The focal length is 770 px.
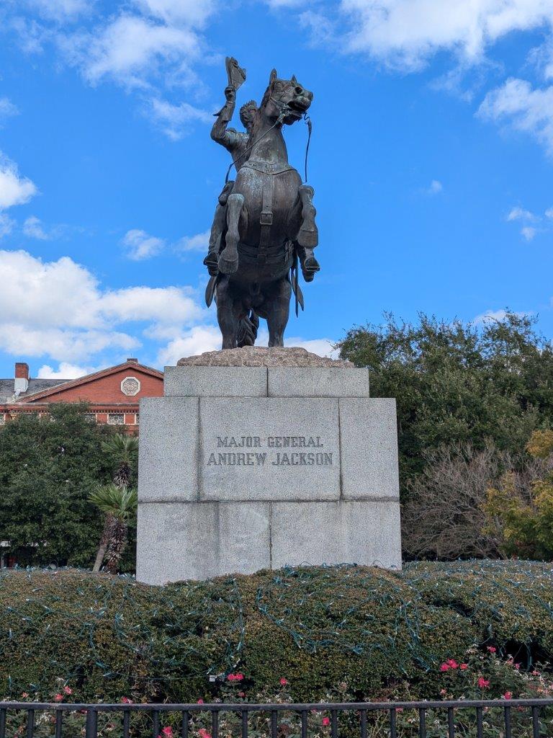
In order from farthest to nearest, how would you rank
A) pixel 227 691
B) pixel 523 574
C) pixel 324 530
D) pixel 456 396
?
pixel 456 396 → pixel 324 530 → pixel 523 574 → pixel 227 691

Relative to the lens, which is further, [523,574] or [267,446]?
[267,446]

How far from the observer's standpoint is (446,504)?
98.3 ft

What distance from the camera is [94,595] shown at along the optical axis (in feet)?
19.0

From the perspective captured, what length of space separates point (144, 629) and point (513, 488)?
1880cm

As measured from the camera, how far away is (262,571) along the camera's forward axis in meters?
6.32

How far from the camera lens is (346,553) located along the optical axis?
320 inches

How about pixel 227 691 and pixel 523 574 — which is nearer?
pixel 227 691

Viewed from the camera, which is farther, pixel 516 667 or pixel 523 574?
pixel 523 574

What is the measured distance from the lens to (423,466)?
105 ft

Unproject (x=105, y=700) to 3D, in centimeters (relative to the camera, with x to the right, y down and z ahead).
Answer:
(-107, 208, 481)

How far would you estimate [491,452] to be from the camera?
30375mm

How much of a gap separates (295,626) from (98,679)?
1312 mm

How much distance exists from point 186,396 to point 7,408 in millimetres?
53158

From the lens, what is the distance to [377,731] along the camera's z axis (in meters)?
4.77

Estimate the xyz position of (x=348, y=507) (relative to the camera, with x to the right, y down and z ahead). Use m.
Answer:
(0.78, 1.48, 8.24)

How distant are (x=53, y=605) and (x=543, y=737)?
3.35 m

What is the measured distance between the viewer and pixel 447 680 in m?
5.05

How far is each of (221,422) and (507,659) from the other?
4001mm

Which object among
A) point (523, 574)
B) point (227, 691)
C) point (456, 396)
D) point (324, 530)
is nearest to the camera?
point (227, 691)

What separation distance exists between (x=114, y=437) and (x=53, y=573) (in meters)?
26.0

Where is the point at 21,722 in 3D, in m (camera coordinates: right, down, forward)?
(-1.56, 2.15, 4.67)

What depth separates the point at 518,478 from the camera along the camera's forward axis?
2869 cm
